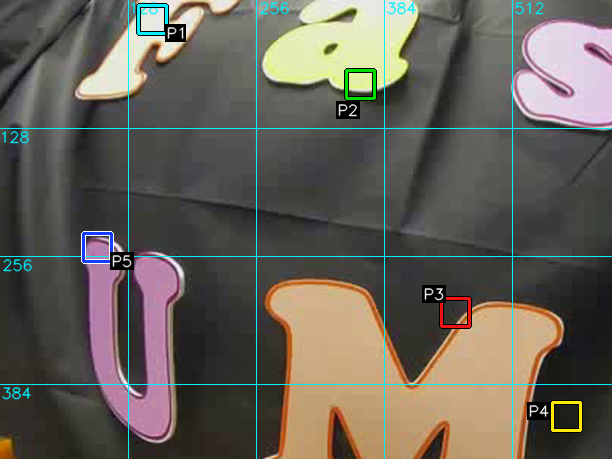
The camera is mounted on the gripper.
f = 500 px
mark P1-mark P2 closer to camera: mark P2
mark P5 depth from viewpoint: 69 cm
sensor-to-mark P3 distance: 54 cm
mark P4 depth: 47 cm
